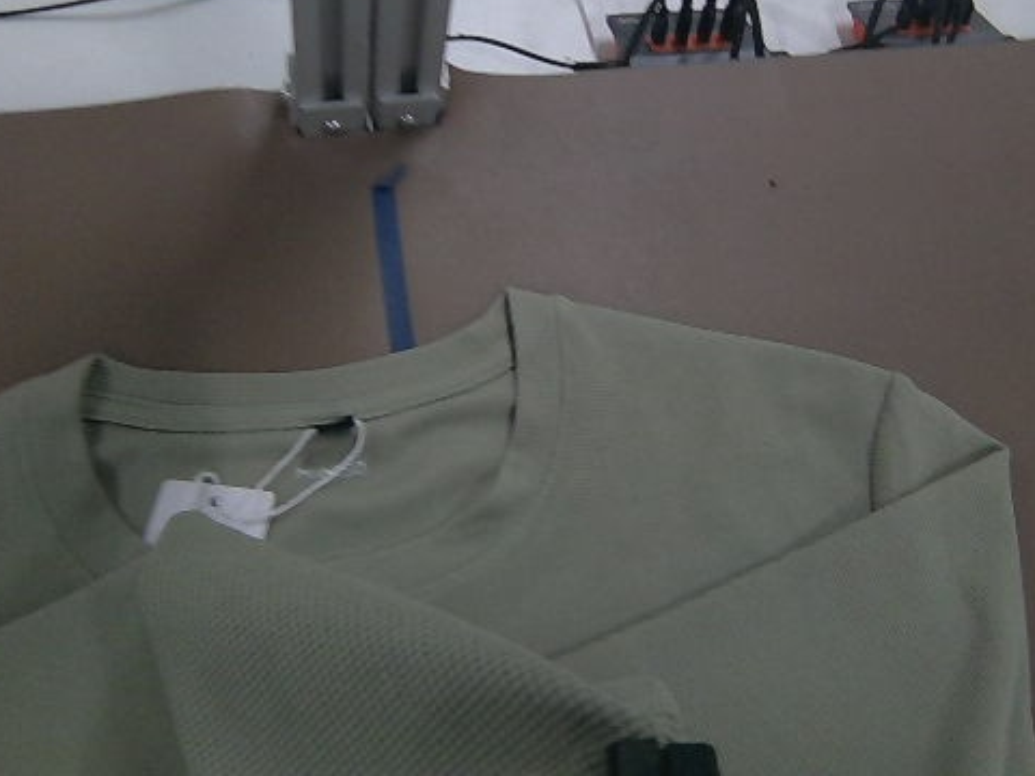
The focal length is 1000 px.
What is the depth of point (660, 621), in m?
0.371
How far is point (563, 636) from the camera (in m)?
0.364
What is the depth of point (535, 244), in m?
0.444
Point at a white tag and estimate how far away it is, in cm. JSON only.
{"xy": [238, 507], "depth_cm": 36.6}
